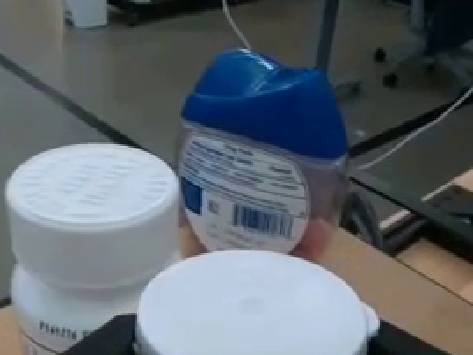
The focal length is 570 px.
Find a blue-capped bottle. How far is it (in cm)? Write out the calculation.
Position in the image: (262, 144)
Opposite edges: (180, 151), (347, 156)
Size in the image = sqrt((347 - 180)^2 + (156 - 151)^2) = 167 px
Real size ≈ 7.1 cm
Depth = focal length * real size / size in the image = 570 * 7.1 / 167 = 24.2 cm
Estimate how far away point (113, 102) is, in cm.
244.3
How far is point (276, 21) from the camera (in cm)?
328.2
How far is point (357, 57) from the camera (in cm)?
297.0
